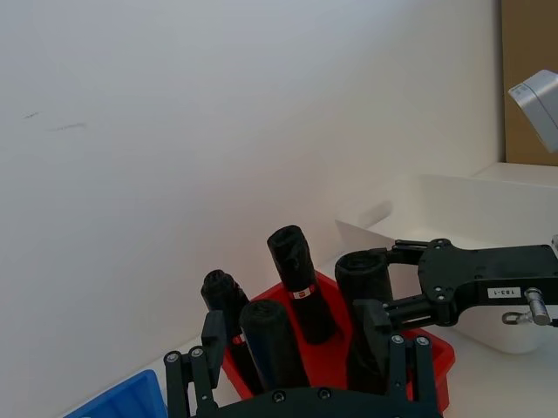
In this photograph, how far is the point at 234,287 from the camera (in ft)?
1.195

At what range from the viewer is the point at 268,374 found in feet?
0.929

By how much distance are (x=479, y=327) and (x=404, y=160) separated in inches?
15.45

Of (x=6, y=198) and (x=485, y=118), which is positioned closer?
(x=6, y=198)

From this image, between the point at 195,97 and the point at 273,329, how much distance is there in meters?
0.343

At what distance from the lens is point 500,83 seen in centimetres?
78.9

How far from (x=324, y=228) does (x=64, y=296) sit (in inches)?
16.18

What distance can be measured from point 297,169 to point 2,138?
39.4 centimetres

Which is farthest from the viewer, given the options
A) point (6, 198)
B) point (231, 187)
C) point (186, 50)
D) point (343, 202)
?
point (343, 202)

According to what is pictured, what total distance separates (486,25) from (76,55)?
78.8 centimetres

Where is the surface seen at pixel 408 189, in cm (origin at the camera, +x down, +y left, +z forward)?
(-2.7, -22.8, 61.0)

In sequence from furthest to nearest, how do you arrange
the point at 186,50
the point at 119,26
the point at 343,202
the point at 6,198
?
the point at 343,202 > the point at 186,50 > the point at 119,26 > the point at 6,198

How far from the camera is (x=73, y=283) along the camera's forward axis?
0.442 metres

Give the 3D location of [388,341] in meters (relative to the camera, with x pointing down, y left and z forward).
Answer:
(0.063, -0.049, 0.156)

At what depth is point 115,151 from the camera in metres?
0.442

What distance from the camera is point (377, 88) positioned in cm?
62.7

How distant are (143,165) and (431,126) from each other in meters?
0.566

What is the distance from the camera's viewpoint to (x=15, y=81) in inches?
15.11

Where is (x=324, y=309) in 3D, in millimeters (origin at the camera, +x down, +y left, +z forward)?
(134, -56, 435)

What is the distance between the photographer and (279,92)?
53.8cm

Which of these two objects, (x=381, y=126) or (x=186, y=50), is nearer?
(x=186, y=50)

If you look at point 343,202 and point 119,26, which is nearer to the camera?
point 119,26

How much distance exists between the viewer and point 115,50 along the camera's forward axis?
42.4 cm
